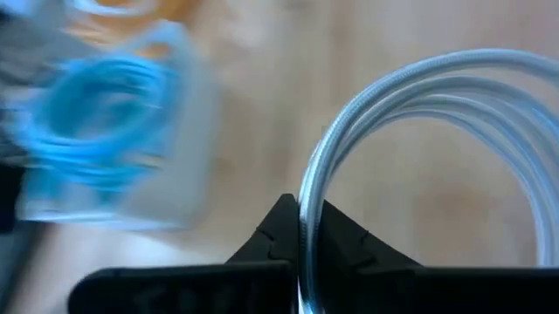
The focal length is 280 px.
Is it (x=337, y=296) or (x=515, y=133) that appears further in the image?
(x=515, y=133)

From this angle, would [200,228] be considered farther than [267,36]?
No

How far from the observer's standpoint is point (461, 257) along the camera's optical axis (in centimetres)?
16.2

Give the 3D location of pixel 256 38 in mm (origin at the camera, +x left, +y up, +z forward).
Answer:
(29, 137, 317)

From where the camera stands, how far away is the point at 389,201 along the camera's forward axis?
19.1 cm

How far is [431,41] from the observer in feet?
0.752

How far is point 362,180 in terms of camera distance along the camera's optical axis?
206 mm

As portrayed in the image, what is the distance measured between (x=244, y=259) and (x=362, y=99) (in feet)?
0.210

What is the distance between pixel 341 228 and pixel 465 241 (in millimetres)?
130

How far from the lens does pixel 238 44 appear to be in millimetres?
325

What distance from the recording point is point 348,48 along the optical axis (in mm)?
260

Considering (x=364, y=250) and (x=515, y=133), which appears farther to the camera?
(x=515, y=133)

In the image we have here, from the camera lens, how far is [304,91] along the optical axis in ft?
0.847

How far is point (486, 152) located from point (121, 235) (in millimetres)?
313

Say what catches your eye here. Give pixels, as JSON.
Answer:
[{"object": "white cable coil", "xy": [437, 131]}]

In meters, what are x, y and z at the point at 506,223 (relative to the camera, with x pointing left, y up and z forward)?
(-0.130, -0.037, 0.163)

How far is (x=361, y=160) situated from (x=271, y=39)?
17.7 cm

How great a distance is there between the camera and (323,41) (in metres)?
0.275
